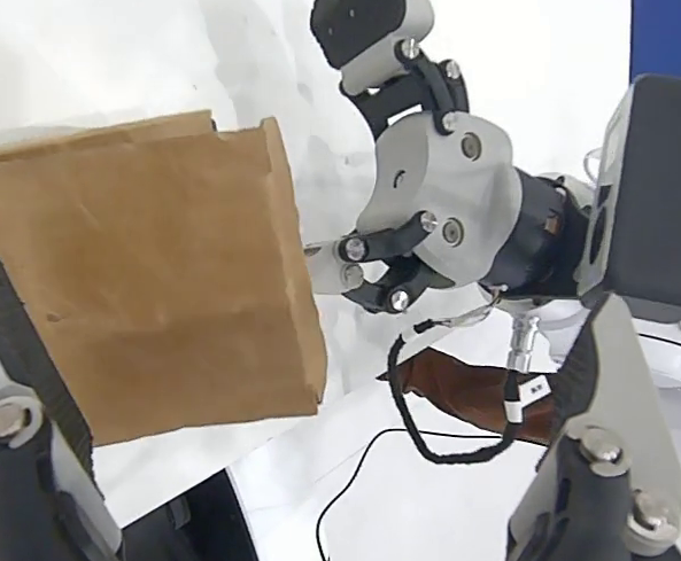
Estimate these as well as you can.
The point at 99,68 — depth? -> 8.5 inches
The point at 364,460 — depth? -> 57.4 inches
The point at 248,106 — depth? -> 10.5 inches
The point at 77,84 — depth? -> 8.3 inches
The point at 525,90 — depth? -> 17.0 inches
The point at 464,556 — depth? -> 76.7 inches
